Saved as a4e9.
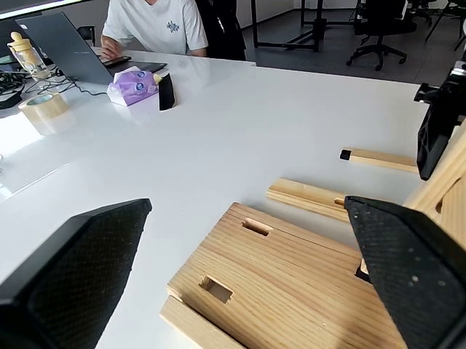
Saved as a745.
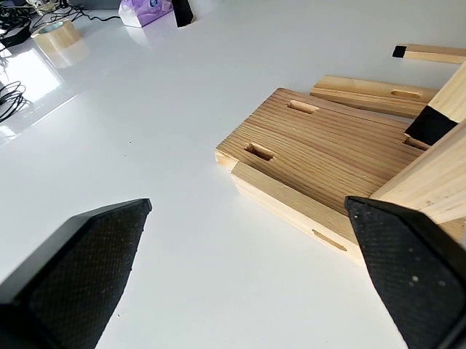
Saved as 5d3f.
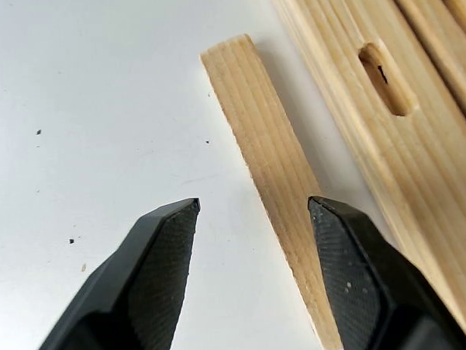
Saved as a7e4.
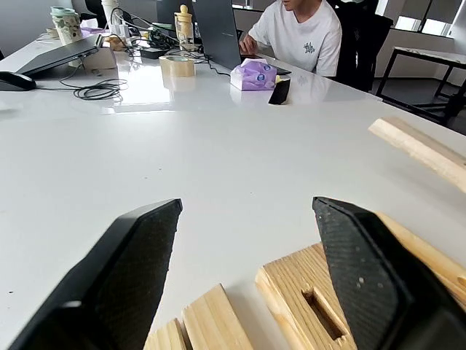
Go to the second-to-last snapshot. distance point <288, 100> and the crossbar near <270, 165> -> ~3.8 centimeters
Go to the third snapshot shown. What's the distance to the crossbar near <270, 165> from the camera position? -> ~11.0 centimeters
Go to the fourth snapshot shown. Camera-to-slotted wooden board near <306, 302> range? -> ~16.6 centimeters
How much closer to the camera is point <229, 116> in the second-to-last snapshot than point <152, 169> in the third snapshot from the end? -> 18.7 centimeters
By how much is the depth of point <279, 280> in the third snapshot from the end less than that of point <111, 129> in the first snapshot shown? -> 38.1 centimeters
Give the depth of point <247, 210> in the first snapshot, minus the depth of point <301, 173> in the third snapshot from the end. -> 8.2 centimeters
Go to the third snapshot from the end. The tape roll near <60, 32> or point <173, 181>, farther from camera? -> the tape roll near <60, 32>
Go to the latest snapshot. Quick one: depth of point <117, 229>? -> ~6.6 centimeters
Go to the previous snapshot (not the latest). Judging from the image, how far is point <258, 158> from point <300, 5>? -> ~7.2 centimeters
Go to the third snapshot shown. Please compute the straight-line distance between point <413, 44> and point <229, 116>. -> ~8.4 centimeters
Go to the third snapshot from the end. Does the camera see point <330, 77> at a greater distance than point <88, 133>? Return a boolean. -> false
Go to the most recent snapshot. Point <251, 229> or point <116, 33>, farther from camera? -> point <116, 33>
